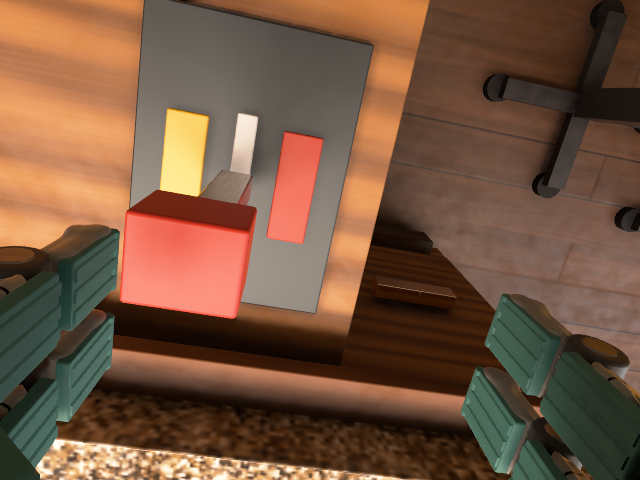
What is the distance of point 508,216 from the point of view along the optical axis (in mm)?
1294

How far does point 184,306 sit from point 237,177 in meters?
0.151

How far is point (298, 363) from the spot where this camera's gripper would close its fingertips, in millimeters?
245

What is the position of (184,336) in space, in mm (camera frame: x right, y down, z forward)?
(-124, 89, 410)

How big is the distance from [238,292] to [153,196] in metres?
0.057

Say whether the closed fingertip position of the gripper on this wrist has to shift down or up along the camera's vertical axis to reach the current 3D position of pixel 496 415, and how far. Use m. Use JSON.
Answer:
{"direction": "down", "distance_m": 0.025}

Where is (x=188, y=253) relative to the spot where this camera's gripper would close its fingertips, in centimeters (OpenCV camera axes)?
(-4.7, -2.4, 3.0)

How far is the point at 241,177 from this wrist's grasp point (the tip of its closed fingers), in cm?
19.5

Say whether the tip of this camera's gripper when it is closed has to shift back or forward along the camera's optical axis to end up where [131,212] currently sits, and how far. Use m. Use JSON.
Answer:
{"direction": "forward", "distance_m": 0.024}

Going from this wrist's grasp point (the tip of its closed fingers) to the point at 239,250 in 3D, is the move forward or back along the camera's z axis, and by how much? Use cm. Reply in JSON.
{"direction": "forward", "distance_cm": 3.1}

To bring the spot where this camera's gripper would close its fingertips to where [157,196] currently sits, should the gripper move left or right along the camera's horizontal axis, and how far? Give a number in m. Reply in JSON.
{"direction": "left", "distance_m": 0.066}

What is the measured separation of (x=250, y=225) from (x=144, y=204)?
0.043m

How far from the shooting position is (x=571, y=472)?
0.367 feet

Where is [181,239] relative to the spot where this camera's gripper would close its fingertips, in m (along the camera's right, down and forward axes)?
(-0.050, -0.029, 0.028)

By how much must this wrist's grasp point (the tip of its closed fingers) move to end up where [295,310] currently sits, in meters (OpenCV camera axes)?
(-0.018, 0.035, 0.256)

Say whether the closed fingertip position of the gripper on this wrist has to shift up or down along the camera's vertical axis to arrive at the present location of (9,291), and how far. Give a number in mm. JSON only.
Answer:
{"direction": "up", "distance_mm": 19}

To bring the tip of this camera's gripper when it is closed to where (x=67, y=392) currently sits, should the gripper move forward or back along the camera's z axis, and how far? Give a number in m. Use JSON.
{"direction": "back", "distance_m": 0.029}

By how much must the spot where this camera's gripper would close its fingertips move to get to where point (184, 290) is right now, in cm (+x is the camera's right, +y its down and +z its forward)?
(-5.0, -0.8, 3.5)

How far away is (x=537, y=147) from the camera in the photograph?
1.235 metres

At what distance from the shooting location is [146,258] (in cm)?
17.6
